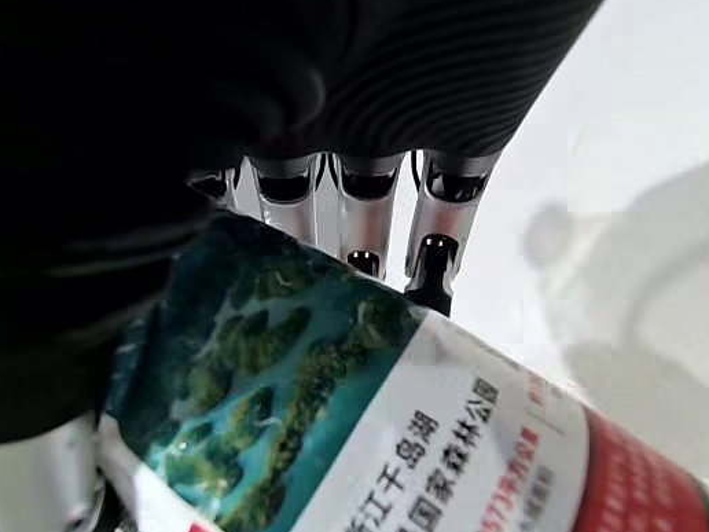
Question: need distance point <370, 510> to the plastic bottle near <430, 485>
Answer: 0.010 m

